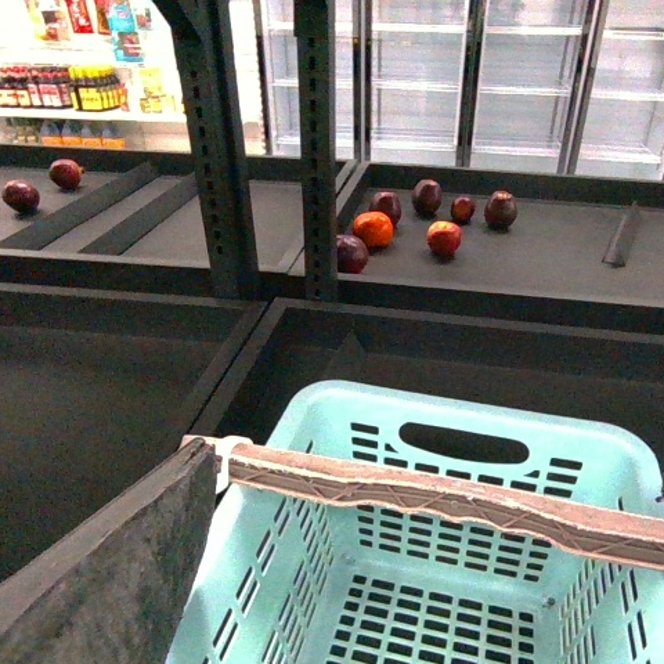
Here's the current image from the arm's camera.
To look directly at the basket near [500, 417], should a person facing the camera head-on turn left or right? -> Left.
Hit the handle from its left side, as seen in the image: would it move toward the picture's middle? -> No.
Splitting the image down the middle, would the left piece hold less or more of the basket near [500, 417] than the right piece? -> Less.
